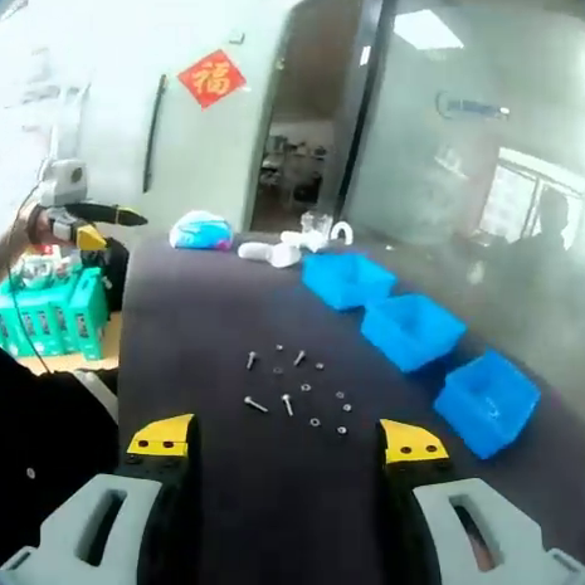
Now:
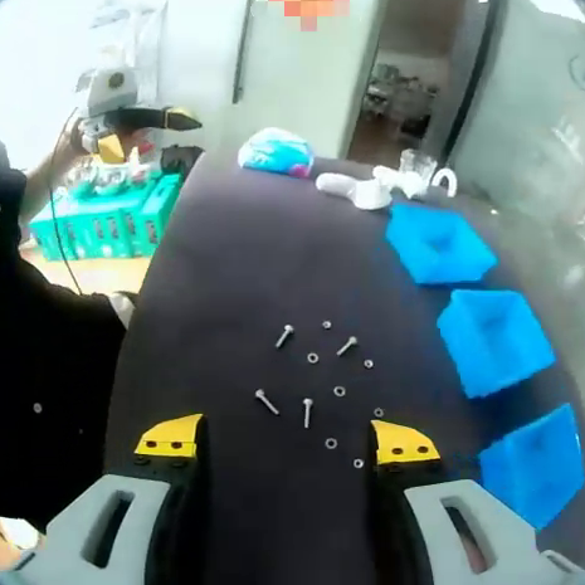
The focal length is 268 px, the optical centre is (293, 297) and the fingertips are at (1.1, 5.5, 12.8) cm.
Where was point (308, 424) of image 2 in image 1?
[292, 412]
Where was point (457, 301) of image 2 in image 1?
[371, 309]
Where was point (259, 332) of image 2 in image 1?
[230, 361]
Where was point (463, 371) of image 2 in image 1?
[393, 356]
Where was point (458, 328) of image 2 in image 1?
[379, 327]
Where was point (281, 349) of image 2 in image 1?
[251, 369]
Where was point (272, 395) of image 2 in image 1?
[257, 399]
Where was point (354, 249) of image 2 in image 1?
[281, 296]
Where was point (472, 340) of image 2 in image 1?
[394, 333]
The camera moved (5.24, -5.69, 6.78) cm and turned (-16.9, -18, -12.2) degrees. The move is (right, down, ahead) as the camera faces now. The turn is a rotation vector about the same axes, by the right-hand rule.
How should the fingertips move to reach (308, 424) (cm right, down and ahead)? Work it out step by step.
Same point in image 1: (292, 412)
Lens distortion: small
With the camera's turn undone = (292, 412) rotated by (16.9, 18, 12.2) degrees = (360, 335)
Parallax in y = 335 - 424 = -89 px
Pixels from centre = 335 - 297 = 38 px
Depth = (focal length * move down - pixels from centre * move ahead) / parallax = (268 * (-5.69) - 38 * 6.78) / (-89) = (-1524.92 - 257.64) / (-89) = -1782.56 / (-89) = 20.0 cm
Right of the camera: about 1.3 cm
Down from the camera: about 10.4 cm
Offset = (right, down, depth) - fingertips = (1.3, 10.4, 20.0) - (1.1, 5.5, 12.8) = (0.2, 4.9, 7.2) cm
Would the fingertips close on that exact spot? no
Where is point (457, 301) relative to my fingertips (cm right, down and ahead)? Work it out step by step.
Same point in image 1: (371, 309)
Lens distortion: significant, but it mostly cancels in the depth
With the camera's turn undone = (371, 309) rotated by (16.9, 18, 12.2) degrees = (482, 254)
Parallax in y = 254 - 301 = -47 px
Pixels from centre = 254 - 297 = -43 px
Depth = (focal length * move down - pixels from centre * move ahead) / parallax = (268 * (-5.69) - (-43) * 6.78) / (-47) = (-1524.92 - (-291.54)) / (-47) = -1233.38 / (-47) = 26.2 cm
Right of the camera: about 18.5 cm
Down from the camera: about 0.5 cm
Offset = (right, down, depth) - fingertips = (18.5, 0.5, 26.2) - (1.1, 5.5, 12.8) = (17.4, -5.0, 13.4) cm
Would the fingertips close on that exact spot? no
